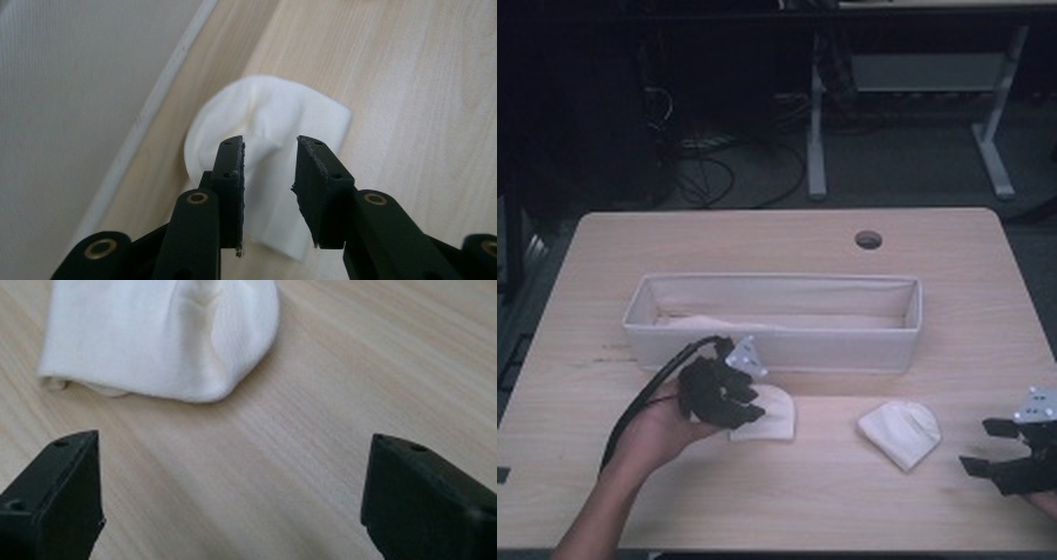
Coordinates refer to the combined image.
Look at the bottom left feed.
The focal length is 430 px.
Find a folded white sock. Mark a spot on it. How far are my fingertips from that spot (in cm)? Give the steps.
Where the fingertips would meet: pixel (224, 452), depth ≈ 11.2 cm
Folded white sock: pixel (154, 300), depth ≈ 15.6 cm
Ahead = object depth - fingertip depth = 15.6 - 11.2 = 4.4 cm
Right of the fingertips ≈ -2.2 cm
Down from the fingertips ≈ -5.3 cm
Straight-line distance = √(ahead² + right² + down²) = √(4.4² + (-2.2)² + (-5.3)²) = 7.2 cm
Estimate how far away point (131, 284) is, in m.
0.162
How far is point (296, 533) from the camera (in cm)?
13.0
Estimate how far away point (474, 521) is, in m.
0.064
